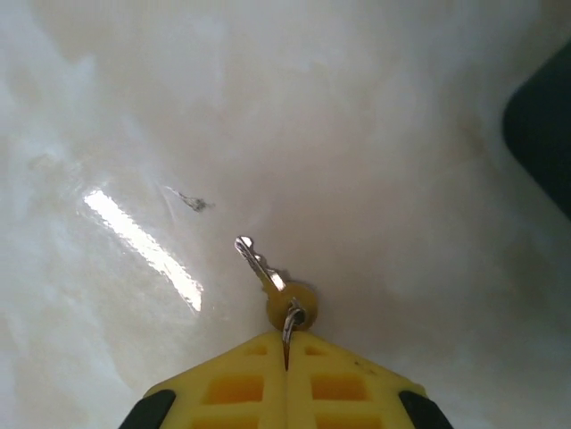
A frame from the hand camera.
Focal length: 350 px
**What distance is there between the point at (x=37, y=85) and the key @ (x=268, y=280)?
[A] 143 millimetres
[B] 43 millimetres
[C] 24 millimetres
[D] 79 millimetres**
[D]

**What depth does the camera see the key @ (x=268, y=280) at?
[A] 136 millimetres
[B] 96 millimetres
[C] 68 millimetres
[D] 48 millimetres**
[B]

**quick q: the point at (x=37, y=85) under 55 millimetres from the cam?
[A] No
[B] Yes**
[A]

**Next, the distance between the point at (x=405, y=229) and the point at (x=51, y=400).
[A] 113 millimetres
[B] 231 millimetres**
[A]

